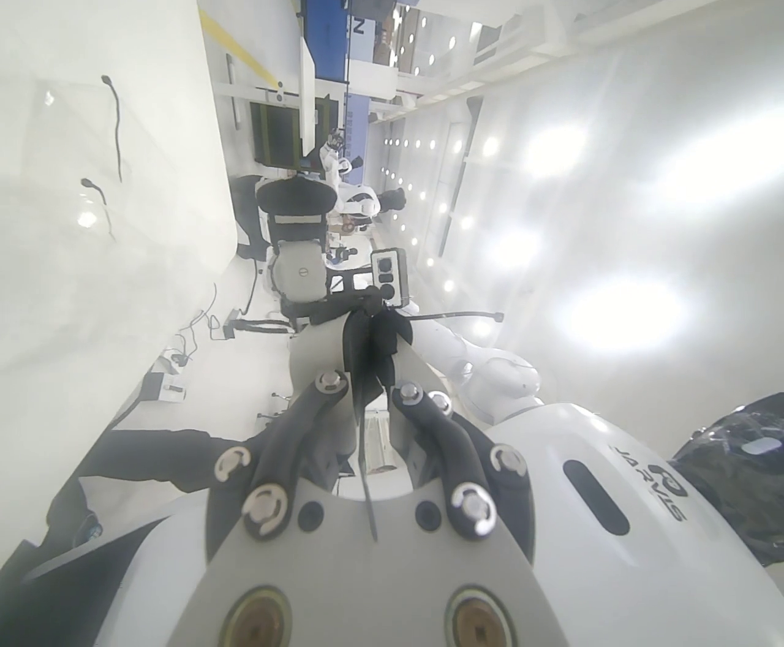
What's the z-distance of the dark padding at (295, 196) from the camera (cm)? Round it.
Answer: Around 19 cm.
